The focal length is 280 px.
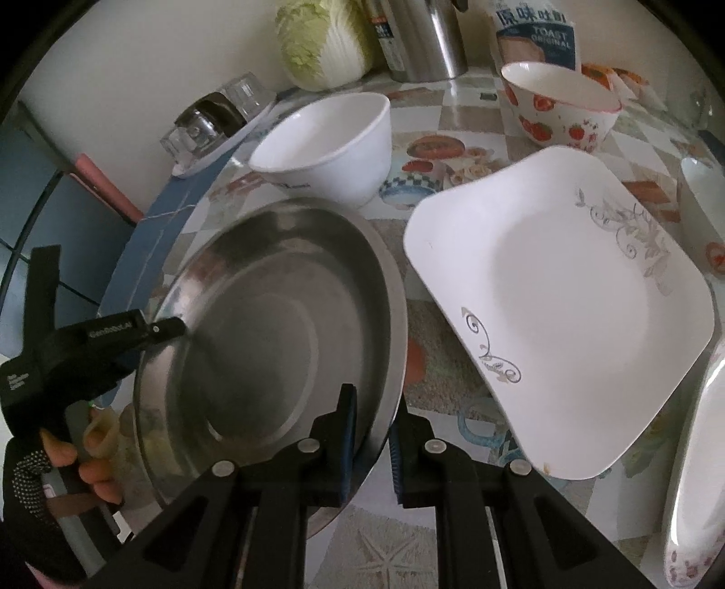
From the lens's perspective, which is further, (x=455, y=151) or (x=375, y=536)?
(x=455, y=151)

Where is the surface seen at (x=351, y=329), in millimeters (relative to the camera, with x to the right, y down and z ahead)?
(-9, 6, 157)

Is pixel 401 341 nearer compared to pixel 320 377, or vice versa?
pixel 401 341

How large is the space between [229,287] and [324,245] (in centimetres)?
9.3

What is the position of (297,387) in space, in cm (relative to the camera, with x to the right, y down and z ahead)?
(-4.1, 4.0, 15.6)

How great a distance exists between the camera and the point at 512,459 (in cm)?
11.3

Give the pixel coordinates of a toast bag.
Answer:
(535, 32)

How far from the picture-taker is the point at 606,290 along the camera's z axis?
0.119 meters

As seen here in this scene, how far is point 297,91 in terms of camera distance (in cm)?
40.8

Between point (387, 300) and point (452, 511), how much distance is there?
93mm

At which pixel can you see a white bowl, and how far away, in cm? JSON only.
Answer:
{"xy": [326, 140], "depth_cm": 22.6}

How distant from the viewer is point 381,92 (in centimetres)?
29.8

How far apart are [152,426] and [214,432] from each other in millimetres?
63

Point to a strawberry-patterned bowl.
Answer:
[562, 104]

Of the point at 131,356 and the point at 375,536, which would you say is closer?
the point at 375,536

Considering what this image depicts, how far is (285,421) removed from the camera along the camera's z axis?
150 mm

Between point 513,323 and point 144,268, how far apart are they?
462 mm

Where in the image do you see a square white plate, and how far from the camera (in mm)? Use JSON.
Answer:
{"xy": [566, 308], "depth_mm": 126}

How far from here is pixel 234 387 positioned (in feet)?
0.563

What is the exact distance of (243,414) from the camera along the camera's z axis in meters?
0.162

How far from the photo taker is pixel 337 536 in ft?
0.397
